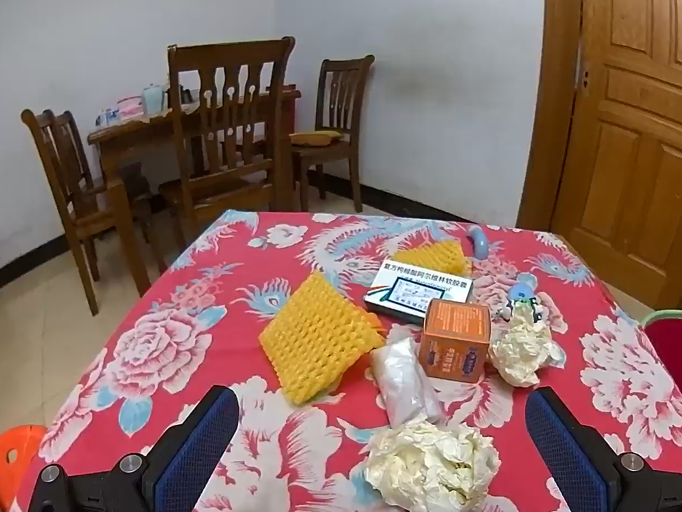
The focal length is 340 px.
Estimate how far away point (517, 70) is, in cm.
114.1
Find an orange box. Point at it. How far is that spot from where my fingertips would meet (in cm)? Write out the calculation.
Where the fingertips would meet: at (383, 379), depth ≈ 13.1 cm
Orange box: at (455, 339), depth ≈ 23.3 cm
Ahead = object depth - fingertip depth = 23.3 - 13.1 = 10.2 cm
Right of the fingertips ≈ 5.0 cm
Down from the fingertips ≈ 0.0 cm
Distance = √(ahead² + right² + down²) = √(10.2² + 5.0² + 0.0²) = 11.4 cm
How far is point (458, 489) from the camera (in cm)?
14.6
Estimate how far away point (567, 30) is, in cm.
95.3
